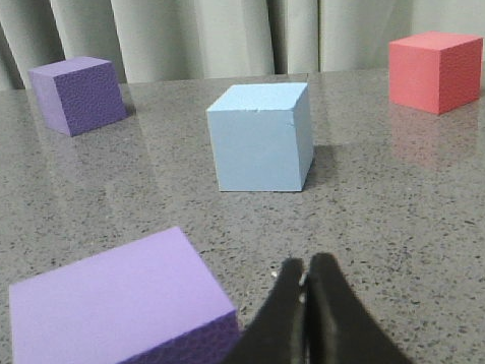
<question>I'd like to know the width of the blue block seen at (260, 136). (Unit: centimetres) Round it. Use a full sentence.</question>
<answer>A grasp on the blue block seen at (260, 136) requires a jaw opening of about 8 cm.</answer>
<question>Along the viewing direction, how far away is the blue block seen at (260, 136), in centimetres? Round it. Use a full sentence.</question>
<answer>The blue block seen at (260, 136) is at a depth of 33 cm.</answer>
<question>What distance is the light purple cube seen at (117, 316) from the camera at, in centimetres? Round it. Use a full sentence.</question>
<answer>In this image, the depth of the light purple cube seen at (117, 316) is roughly 15 cm.</answer>
